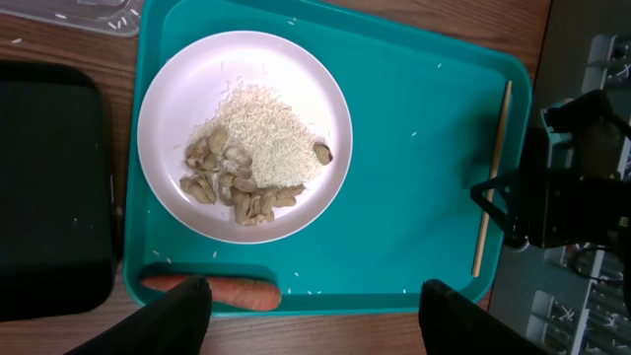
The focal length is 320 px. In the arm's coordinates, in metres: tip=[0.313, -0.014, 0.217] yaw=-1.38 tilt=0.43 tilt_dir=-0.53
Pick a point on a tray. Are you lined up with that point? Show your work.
Tray: at (390, 238)
Where the gripper would land: (250, 185)
Offset right in the picture ≈ 0.156 m
Offset up in the picture ≈ -0.069 m
Picture right, in the arm's axes = (cos(yaw), sin(yaw)) = (cos(-1.38), sin(-1.38)) = (0.190, -0.982)
Picture up, in the arm's axes = (-sin(yaw), cos(yaw)) = (0.982, 0.190)
Move = offset right · picture right + offset up · picture up = 0.156 · (0.190, -0.982) + (-0.069) · (0.982, 0.190) = (-0.038, -0.166) m
Goal = tip + move = (0.313, -0.014) + (-0.038, -0.166) = (0.275, -0.180) m
Distance to move = √((-0.038)² + (-0.166)²) = 0.170 m
Lined up (within 0.02 m)? 0.170 ≥ 0.02, so no
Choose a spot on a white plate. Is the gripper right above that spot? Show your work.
White plate: at (248, 57)
Where the gripper would land: (250, 185)
Offset right in the picture ≈ 0.002 m
Offset up in the picture ≈ 0.113 m
Picture right, in the arm's axes = (cos(yaw), sin(yaw)) = (cos(-1.38), sin(-1.38)) = (0.190, -0.982)
Picture up, in the arm's axes = (-sin(yaw), cos(yaw)) = (0.982, 0.190)
Move = offset right · picture right + offset up · picture up = 0.002 · (0.190, -0.982) + 0.113 · (0.982, 0.190) = (0.111, 0.020) m
Goal = tip + move = (0.313, -0.014) + (0.111, 0.020) = (0.424, 0.006) m
Distance to move = √(0.111² + 0.020²) = 0.113 m
Lined up (within 0.02 m)? 0.113 ≥ 0.02, so no
